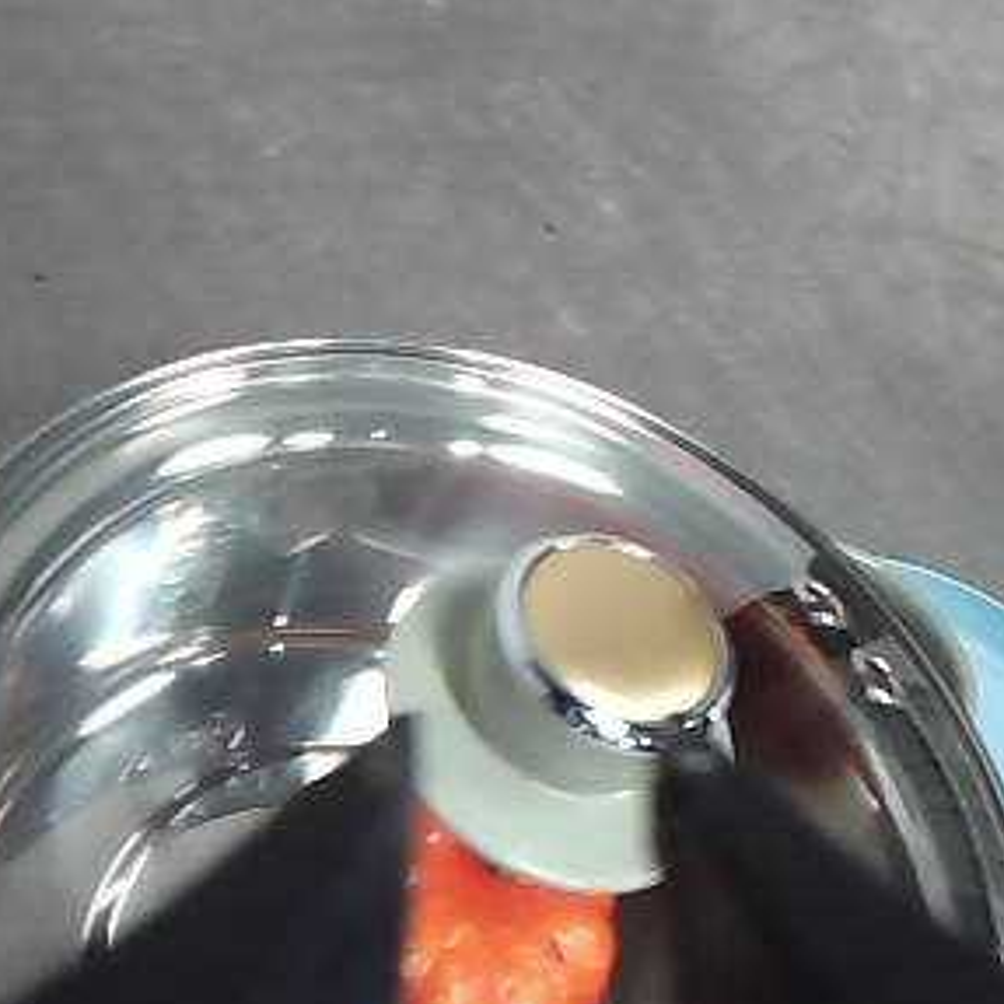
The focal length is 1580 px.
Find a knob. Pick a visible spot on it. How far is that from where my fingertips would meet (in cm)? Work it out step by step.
Where the fingertips would meet: pixel (536, 763), depth ≈ 13.3 cm
Knob: pixel (582, 673), depth ≈ 26.4 cm
Ahead = object depth - fingertip depth = 26.4 - 13.3 = 13.1 cm
Right of the fingertips ≈ 0.7 cm
Down from the fingertips ≈ 1.2 cm
Straight-line distance = √(ahead² + right² + down²) = √(13.1² + 0.7² + 1.2²) = 13.2 cm
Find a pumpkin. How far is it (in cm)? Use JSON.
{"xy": [502, 960], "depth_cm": 30.4}
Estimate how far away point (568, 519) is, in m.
0.390
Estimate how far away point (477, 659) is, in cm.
27.0
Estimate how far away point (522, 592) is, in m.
0.272
